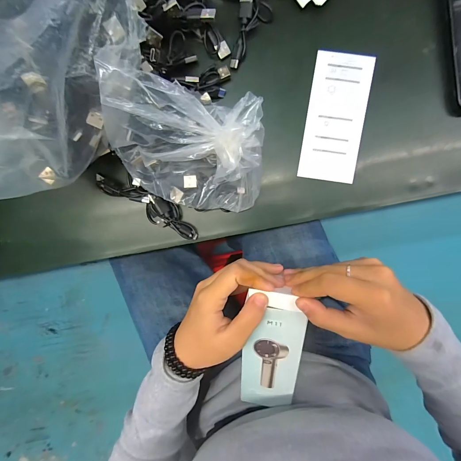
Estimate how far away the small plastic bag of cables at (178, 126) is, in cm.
22.2
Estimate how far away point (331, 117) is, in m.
0.26
